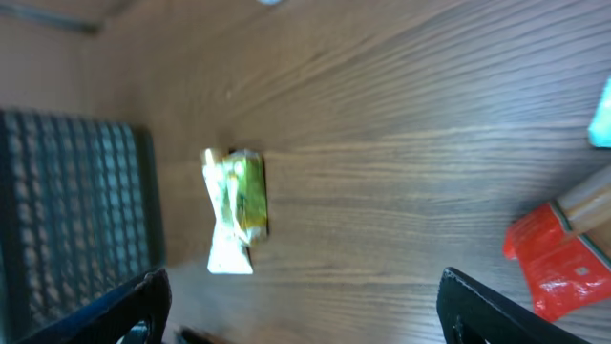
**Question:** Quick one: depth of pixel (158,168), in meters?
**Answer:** It's about 0.686 m away.

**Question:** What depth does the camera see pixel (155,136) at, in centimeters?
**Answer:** 68.2 cm or so.

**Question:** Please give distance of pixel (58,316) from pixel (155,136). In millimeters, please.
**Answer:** ~372 mm

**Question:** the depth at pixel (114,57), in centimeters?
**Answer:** Around 77.7 cm.

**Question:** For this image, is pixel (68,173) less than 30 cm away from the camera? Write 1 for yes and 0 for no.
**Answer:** 0

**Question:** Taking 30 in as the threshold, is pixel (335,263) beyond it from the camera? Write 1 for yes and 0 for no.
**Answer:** 0

